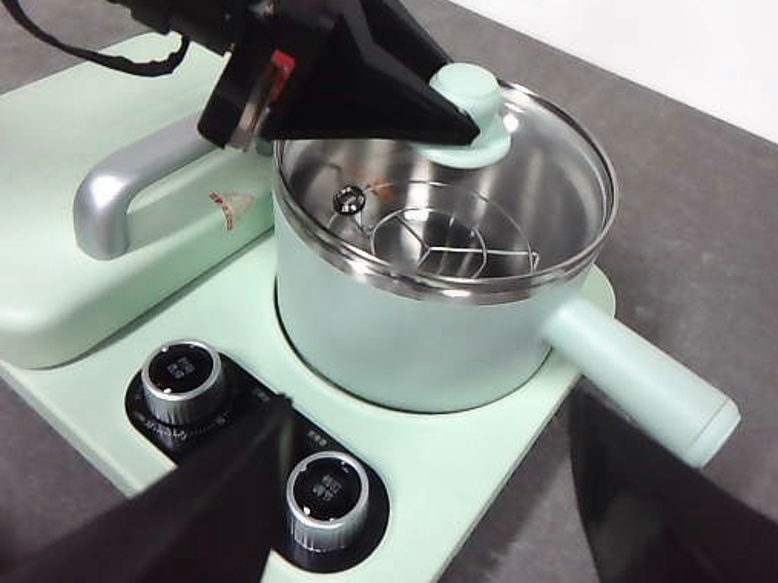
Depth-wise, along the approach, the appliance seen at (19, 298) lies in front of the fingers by 17 cm.
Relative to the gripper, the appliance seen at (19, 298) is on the left.
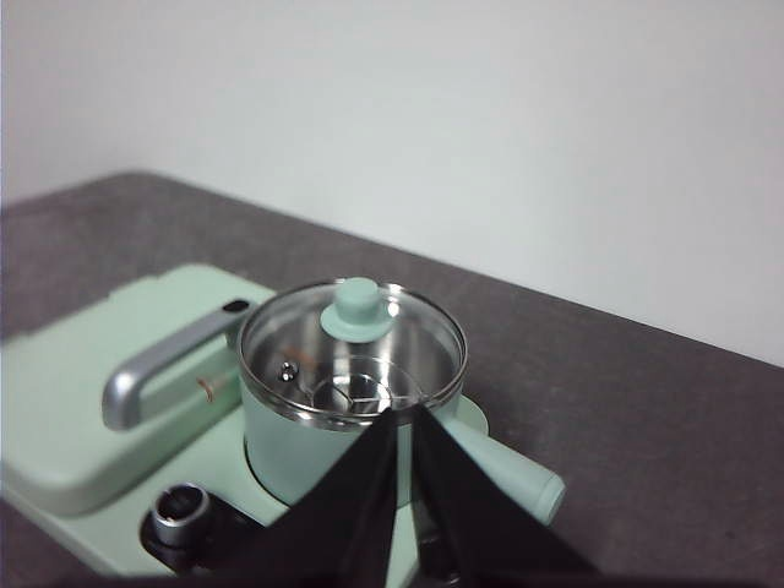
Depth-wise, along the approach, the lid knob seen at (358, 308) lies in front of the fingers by 22 cm.
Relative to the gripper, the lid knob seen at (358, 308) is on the left.
